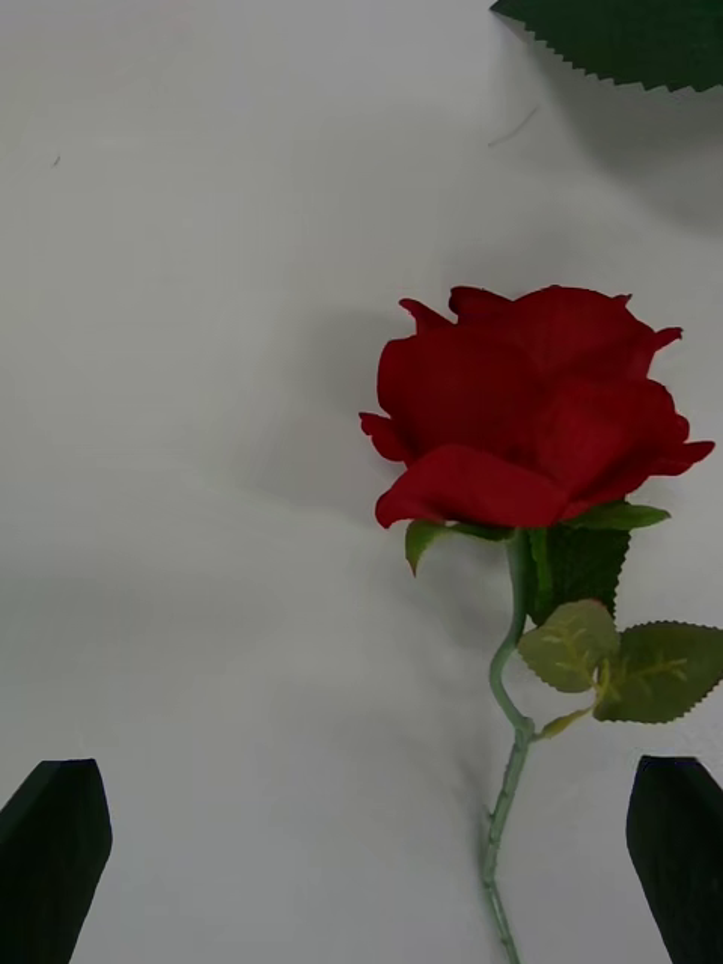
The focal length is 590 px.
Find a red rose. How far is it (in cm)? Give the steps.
Pixel: (549, 407)
Edge pixels: (383, 409), (673, 404)
Size in the image = √((673 - 383)² + (409 - 404)²) = 290 px
True size ≈ 7.1 cm
Depth = focal length · true size / size in the image = 590 · 7.1 / 290 = 14.4 cm
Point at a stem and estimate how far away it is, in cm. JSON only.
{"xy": [526, 734], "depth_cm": 22.3}
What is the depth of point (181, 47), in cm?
16.6
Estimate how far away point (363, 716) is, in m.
0.232
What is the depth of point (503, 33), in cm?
16.5
